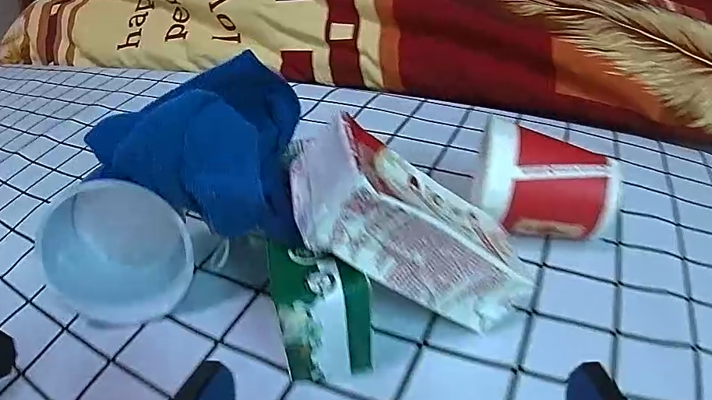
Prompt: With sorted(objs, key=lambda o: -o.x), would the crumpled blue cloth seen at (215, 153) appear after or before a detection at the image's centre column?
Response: After

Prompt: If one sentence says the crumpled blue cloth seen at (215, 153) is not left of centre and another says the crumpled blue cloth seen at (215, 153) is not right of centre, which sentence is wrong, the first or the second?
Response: The first

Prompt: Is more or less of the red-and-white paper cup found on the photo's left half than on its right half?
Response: Less

